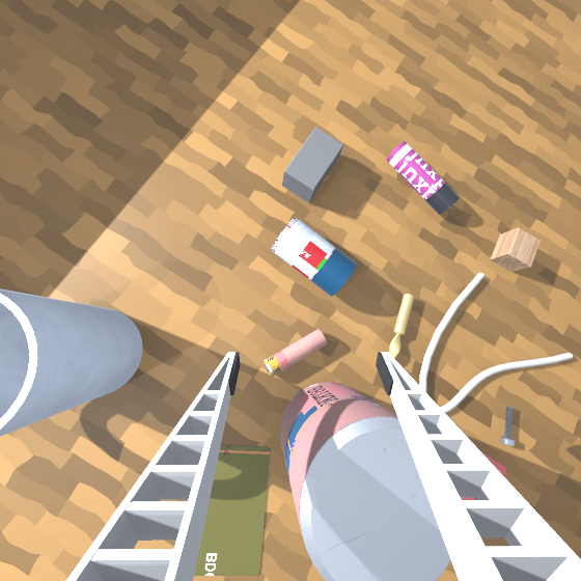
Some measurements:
farther target (the battery @ x=295, y=353, the spot at pixel x=515, y=119) = The spot at pixel x=515, y=119.
dist the can @ x=358, y=489 to the battery @ x=295, y=353 = 10.9 centimeters.
the can @ x=358, y=489 distance from viewpoint = 12.3 centimeters.
dist the mug @ x=59, y=356 to the card @ x=236, y=514 = 17.0 centimeters.
closest between the mug @ x=59, y=356 and the block @ x=311, y=164 = The mug.
farther one between the card @ x=236, y=514 and the spot at pixel x=74, y=97 = The spot at pixel x=74, y=97.
